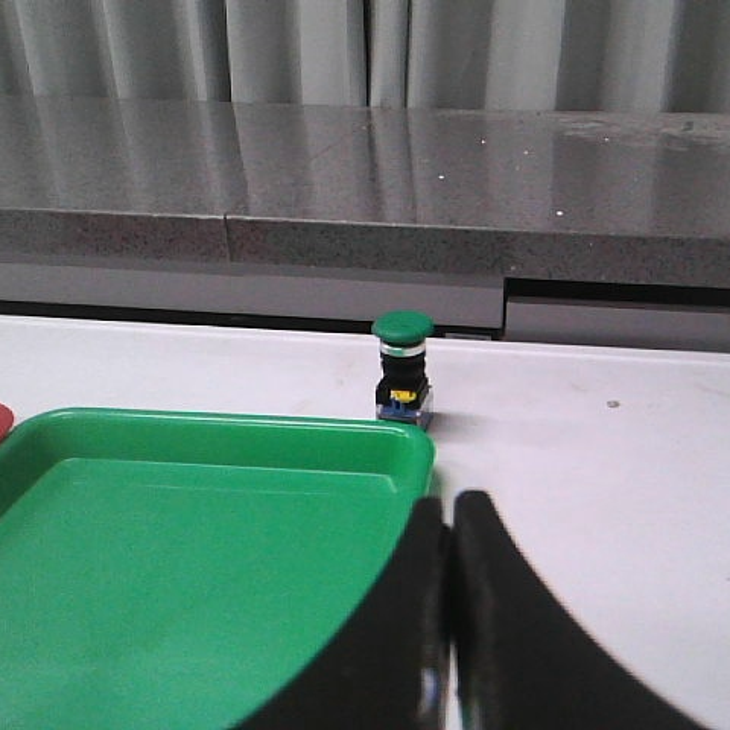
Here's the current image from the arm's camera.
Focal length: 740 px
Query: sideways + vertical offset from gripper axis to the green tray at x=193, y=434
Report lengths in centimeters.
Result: Aligning the claw with the green tray at x=193, y=434 in the gripper frame takes 15.4 centimeters to the left and 13.5 centimeters down.
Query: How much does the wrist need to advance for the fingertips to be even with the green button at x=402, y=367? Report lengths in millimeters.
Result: Around 325 millimeters forward.
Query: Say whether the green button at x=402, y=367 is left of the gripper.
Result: yes
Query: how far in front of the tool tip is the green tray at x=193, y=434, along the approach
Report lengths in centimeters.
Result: Around 30.6 centimeters forward.
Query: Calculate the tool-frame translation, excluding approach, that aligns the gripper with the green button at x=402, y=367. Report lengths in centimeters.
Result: The sideways and vertical offset from the gripper's axis to the green button at x=402, y=367 is 2.9 centimeters to the left and 10.0 centimeters down.
